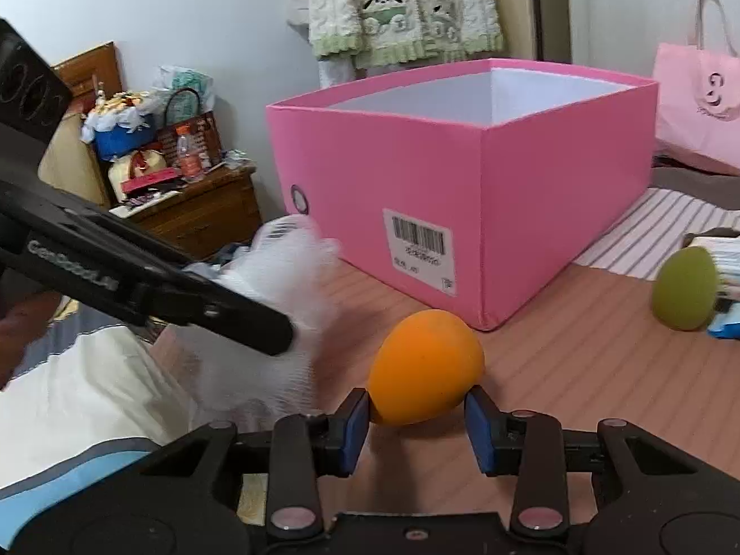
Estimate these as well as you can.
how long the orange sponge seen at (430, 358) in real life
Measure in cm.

4.7cm

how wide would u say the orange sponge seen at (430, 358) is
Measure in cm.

3.4cm

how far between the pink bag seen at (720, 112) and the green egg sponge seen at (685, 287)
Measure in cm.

76.1cm

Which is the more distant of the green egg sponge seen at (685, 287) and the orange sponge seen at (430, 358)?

the green egg sponge

